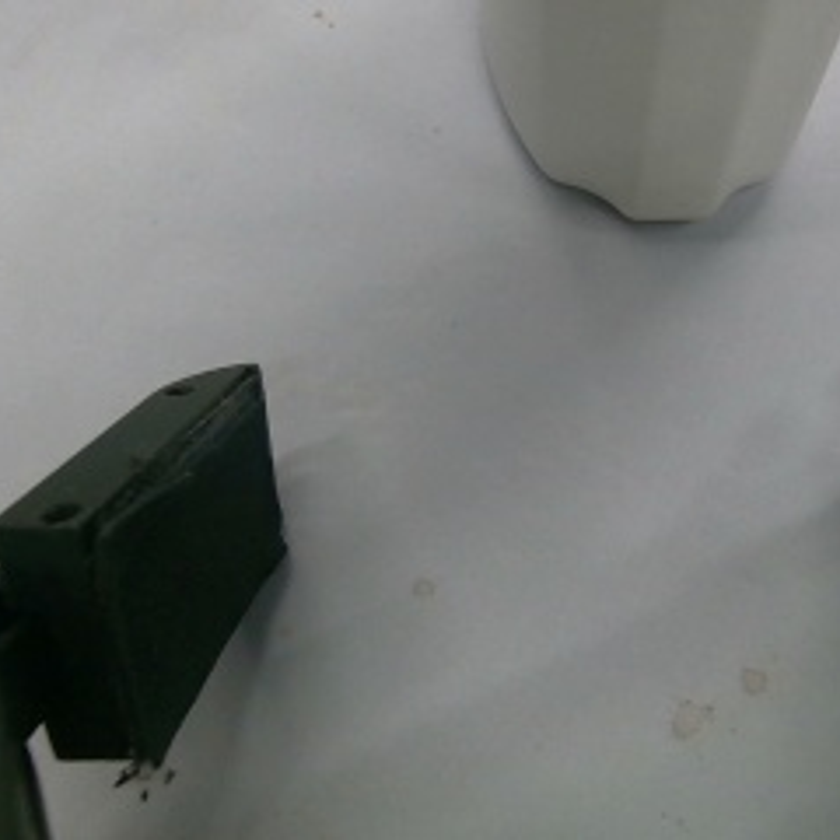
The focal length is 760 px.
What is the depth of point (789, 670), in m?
0.095
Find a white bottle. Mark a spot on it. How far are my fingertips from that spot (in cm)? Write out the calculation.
Where the fingertips would meet: pixel (603, 434), depth ~ 11.2 cm
White bottle: pixel (656, 89), depth ~ 10.1 cm
Ahead = object depth - fingertip depth = 10.1 - 11.2 = -1.1 cm
Right of the fingertips ~ 0.6 cm
Down from the fingertips ~ -4.6 cm
Total distance = sqrt(ahead**2 + right**2 + down**2) = sqrt((-1.1)**2 + 0.6**2 + (-4.6)**2) = 4.8 cm
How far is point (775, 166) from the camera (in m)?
0.124
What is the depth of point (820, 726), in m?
0.092
